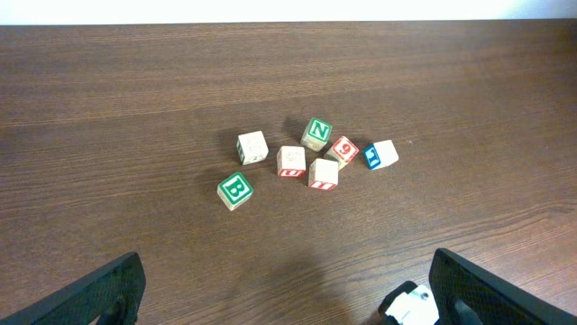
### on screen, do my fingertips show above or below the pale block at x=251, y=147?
below

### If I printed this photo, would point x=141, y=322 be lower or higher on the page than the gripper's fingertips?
lower

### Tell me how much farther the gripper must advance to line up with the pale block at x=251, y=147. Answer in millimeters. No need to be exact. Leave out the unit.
259

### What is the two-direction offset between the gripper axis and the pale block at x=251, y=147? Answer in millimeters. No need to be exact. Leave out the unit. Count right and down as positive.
(-46, 68)

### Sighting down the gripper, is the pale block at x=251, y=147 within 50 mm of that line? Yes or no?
no

